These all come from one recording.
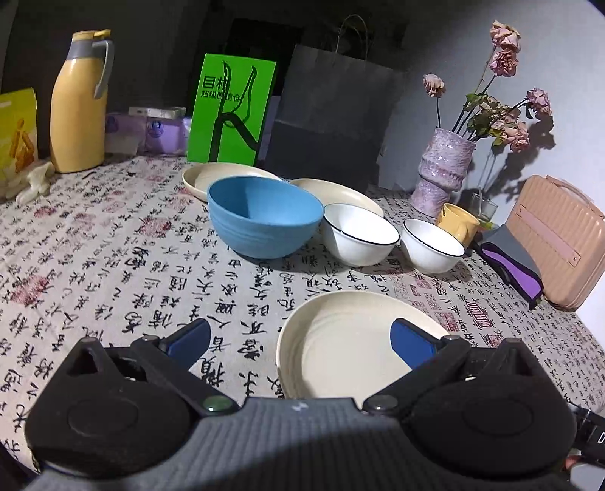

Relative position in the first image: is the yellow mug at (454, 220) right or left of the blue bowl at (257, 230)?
Right
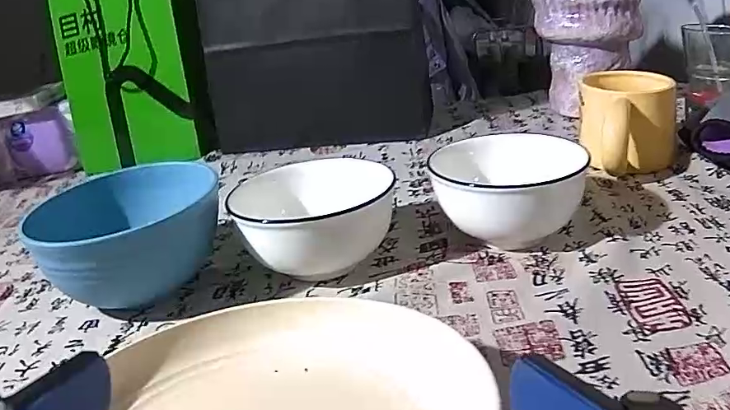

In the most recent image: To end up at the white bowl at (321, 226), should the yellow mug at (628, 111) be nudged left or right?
Left
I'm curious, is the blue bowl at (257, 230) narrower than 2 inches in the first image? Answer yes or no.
No
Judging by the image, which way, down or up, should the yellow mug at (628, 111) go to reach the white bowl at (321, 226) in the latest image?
Down
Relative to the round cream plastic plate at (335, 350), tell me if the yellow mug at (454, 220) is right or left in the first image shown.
Right
